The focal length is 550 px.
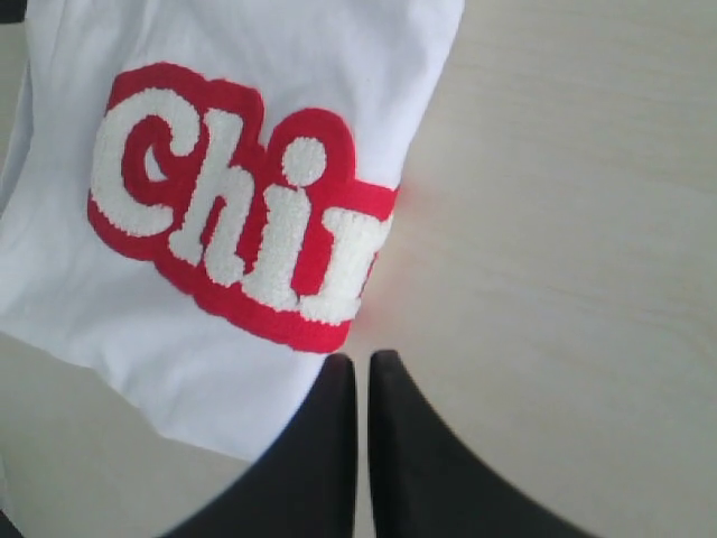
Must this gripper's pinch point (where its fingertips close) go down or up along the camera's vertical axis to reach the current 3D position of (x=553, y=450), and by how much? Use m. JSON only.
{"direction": "down", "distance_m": 0.037}

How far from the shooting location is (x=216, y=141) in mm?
247

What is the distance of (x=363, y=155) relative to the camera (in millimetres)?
207

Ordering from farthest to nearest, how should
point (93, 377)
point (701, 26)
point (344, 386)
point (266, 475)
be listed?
1. point (93, 377)
2. point (701, 26)
3. point (344, 386)
4. point (266, 475)

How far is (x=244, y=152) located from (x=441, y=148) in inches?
3.34

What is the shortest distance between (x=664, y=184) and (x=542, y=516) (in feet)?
0.455

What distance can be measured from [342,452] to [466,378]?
0.445 ft

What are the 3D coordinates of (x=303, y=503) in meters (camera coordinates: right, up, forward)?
(-0.006, -0.031, 0.066)

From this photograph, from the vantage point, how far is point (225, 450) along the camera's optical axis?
0.263 m

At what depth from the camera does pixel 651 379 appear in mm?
173

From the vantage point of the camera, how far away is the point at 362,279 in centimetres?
21.7

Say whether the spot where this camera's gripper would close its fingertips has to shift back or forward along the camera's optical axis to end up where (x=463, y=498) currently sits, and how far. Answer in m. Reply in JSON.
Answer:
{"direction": "back", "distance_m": 0.053}

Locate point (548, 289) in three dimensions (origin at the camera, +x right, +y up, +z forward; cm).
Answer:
(6.5, -1.6, 19.0)

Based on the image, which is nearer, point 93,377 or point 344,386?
point 344,386

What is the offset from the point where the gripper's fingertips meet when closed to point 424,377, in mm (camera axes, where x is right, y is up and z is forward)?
(25, -18, 96)

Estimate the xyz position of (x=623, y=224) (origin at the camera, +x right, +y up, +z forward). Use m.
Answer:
(0.085, 0.006, 0.177)

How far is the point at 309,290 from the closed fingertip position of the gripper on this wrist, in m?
0.098

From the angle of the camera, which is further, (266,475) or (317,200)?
(317,200)

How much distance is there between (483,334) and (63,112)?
0.907ft

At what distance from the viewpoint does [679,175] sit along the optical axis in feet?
0.552

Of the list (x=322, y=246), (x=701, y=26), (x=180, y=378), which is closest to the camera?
(x=701, y=26)

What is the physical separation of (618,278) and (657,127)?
48mm

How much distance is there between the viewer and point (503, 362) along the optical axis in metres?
0.199

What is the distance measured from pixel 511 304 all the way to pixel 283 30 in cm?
14.3

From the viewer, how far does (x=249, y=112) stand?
0.238 metres

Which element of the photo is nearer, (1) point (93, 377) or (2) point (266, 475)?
(2) point (266, 475)

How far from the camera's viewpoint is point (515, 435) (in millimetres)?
197
